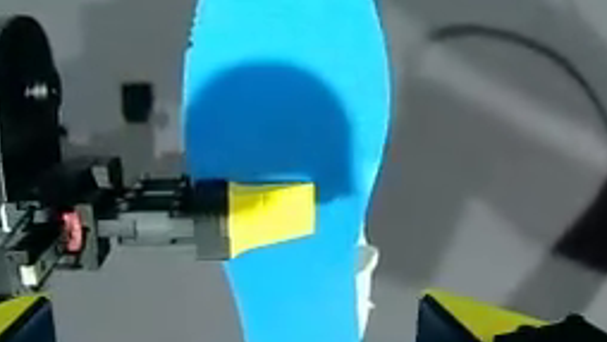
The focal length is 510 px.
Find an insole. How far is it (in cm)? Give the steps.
Position in the image: (285, 70)
Edges: (189, 171), (376, 171)
Span in the image = 376 − 189 = 187 px
True span ≈ 7.8 cm
Depth = focal length × true span / span in the image = 510 × 7.8 / 187 = 21.3 cm
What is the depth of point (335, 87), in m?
0.207
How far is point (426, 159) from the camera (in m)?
0.460
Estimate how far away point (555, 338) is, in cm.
7.6
